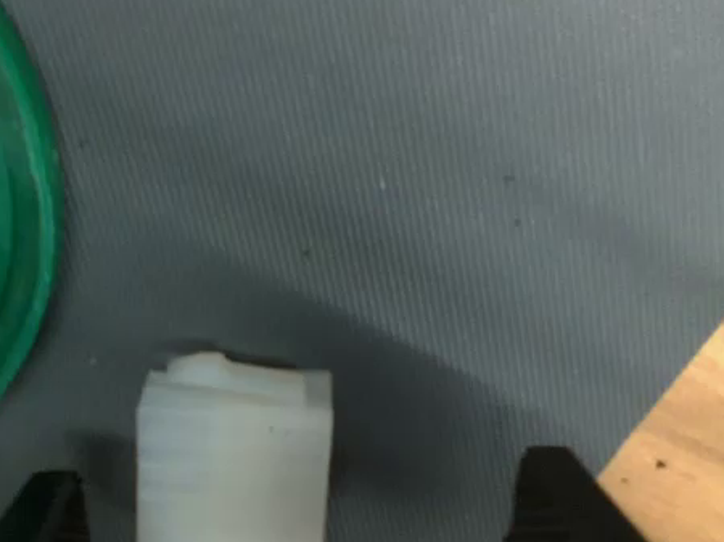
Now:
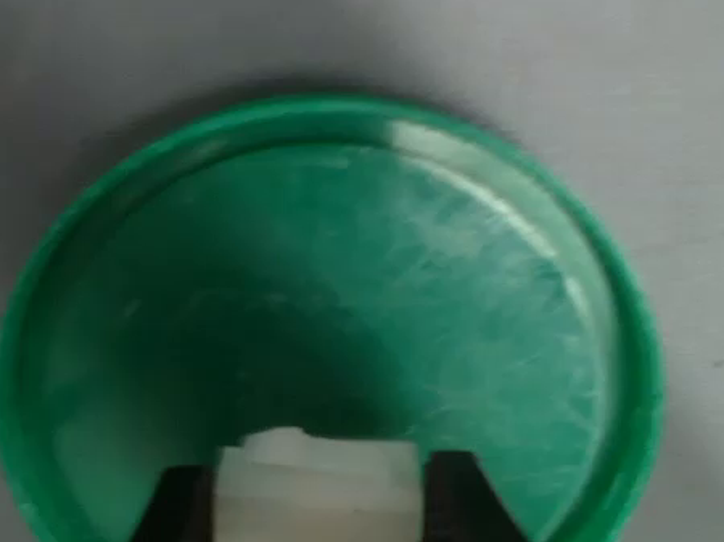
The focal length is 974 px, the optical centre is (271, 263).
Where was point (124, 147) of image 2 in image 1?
out of view
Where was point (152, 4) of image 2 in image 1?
out of view
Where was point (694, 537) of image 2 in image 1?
[174, 224]
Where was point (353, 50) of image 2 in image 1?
out of view
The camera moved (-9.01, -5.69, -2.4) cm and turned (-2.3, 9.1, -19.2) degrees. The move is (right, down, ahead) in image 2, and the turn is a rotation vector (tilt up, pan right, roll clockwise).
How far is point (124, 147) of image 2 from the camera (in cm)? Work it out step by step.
Same point in image 1: out of view, so can't triangulate
Depth ≈ 13.0 cm
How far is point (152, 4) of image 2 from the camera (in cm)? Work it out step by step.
Same point in image 1: out of view, so can't triangulate
Depth ≈ 12.3 cm
